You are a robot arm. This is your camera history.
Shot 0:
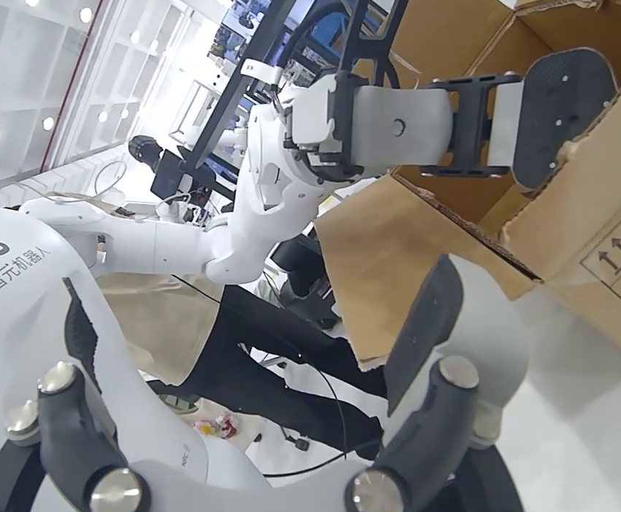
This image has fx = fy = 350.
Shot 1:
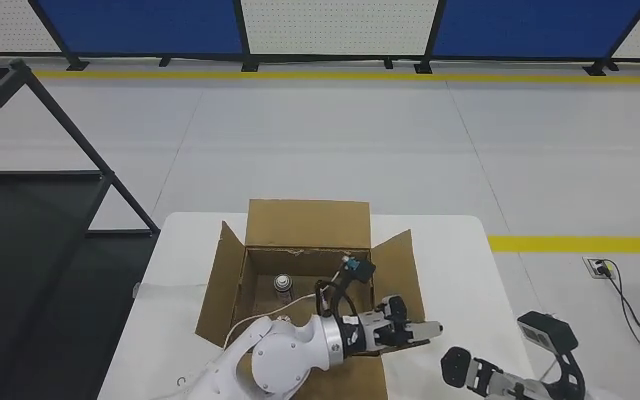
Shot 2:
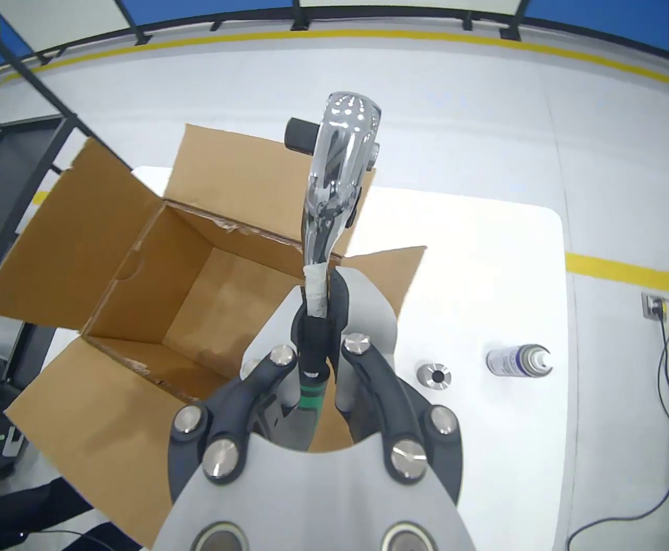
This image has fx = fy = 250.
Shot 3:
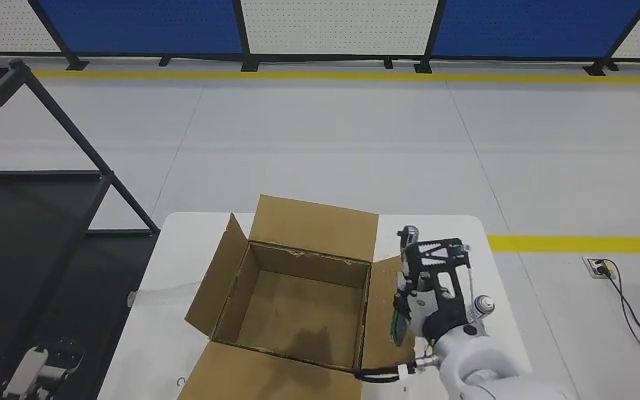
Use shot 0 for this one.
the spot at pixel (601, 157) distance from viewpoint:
16.2 cm
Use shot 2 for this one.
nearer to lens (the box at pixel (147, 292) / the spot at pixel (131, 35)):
The box at pixel (147, 292)
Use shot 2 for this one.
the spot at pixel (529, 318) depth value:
42.4 cm
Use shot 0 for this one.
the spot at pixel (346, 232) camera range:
41.2 cm
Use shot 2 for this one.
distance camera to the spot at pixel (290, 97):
151.1 cm
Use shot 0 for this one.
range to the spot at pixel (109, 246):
49.7 cm
